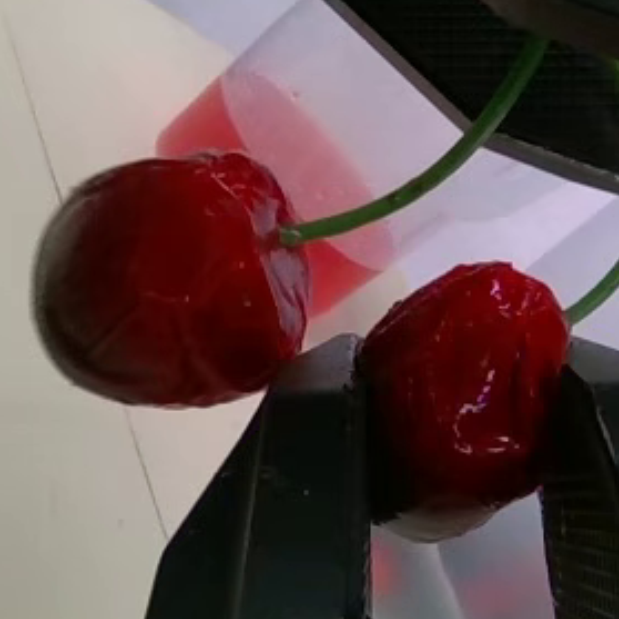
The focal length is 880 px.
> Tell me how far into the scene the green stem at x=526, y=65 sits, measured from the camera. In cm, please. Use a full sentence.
In this image, the depth of the green stem at x=526, y=65 is roughly 9.4 cm.
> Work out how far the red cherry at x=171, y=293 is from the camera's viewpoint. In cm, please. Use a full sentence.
The red cherry at x=171, y=293 is at a depth of 8.4 cm.
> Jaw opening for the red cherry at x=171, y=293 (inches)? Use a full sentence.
In reality, the red cherry at x=171, y=293 is 1.1 in wide.
